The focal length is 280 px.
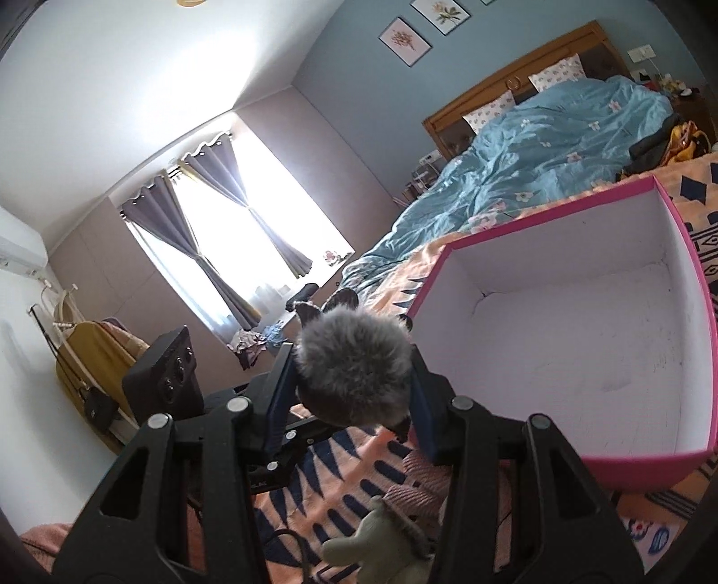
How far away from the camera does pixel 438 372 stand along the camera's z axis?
30.4cm

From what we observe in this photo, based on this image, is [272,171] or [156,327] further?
[272,171]

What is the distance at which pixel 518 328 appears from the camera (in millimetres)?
283

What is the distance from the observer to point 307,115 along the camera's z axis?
2632 mm

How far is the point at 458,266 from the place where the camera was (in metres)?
0.355

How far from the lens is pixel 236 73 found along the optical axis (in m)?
1.755

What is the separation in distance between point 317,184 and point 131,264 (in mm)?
1864

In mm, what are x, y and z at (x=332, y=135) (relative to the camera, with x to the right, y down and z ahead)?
(-173, -1608, 2750)

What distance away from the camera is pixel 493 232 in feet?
0.975

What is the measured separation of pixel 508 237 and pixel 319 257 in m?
2.554

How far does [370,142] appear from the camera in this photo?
8.602 ft

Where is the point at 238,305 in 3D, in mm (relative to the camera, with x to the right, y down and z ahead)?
(-980, 209, 2326)

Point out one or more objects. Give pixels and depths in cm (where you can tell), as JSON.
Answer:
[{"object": "grey furry toy", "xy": [354, 368], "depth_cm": 10.2}, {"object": "pink box", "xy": [646, 467]}]

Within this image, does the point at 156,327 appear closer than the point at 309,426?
No

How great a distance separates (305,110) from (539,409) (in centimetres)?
323.9

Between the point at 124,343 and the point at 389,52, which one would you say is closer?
the point at 124,343

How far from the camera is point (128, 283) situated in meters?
1.619

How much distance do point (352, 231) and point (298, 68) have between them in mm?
1973
